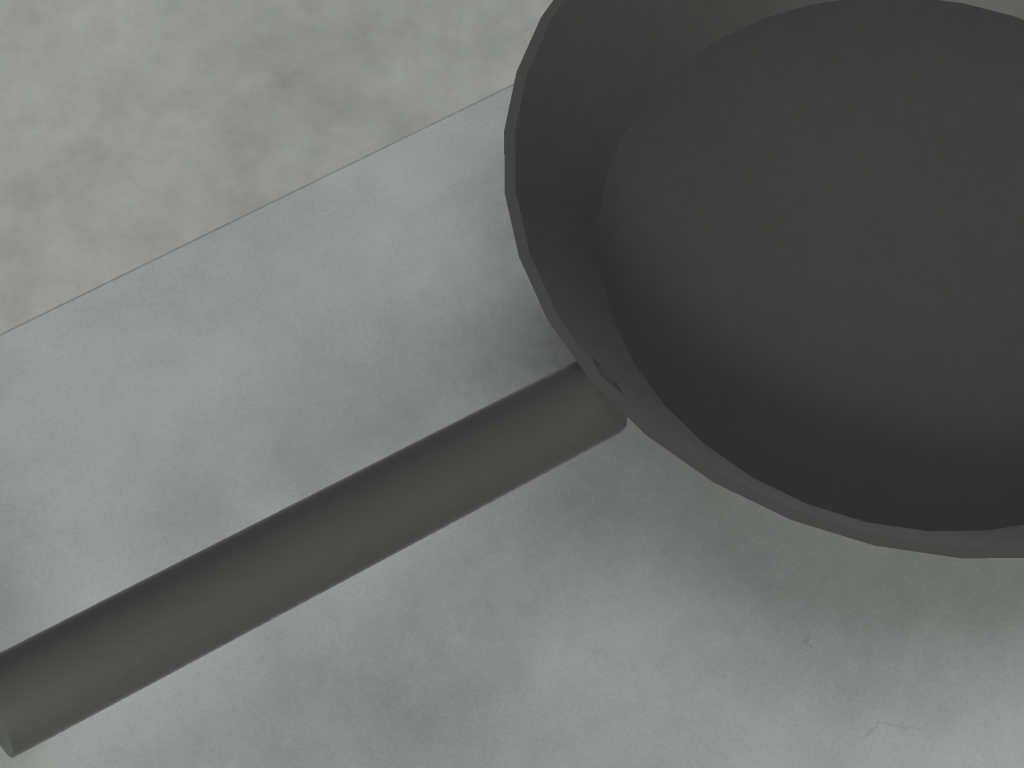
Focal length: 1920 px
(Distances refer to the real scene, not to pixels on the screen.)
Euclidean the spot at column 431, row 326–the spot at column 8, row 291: 1013 mm.
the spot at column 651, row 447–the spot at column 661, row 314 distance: 41 mm.
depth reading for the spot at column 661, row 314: 544 mm.
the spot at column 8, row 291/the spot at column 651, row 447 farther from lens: The spot at column 8, row 291.
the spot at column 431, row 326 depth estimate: 547 mm.
